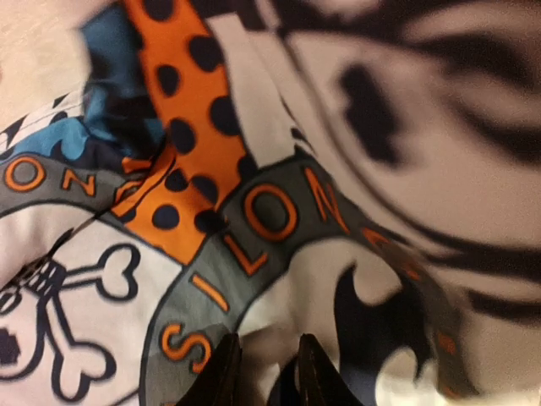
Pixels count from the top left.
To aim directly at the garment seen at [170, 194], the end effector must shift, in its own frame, up.
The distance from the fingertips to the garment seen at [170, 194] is 75 mm.
